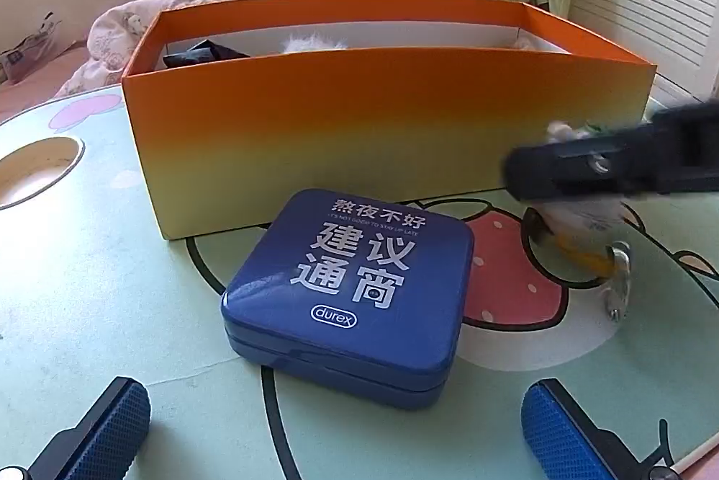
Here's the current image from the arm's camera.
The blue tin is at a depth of 123 mm.
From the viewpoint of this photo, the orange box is 164 mm away.
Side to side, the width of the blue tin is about 66 mm.
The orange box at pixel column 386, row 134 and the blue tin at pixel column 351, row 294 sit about 73 mm from each other.
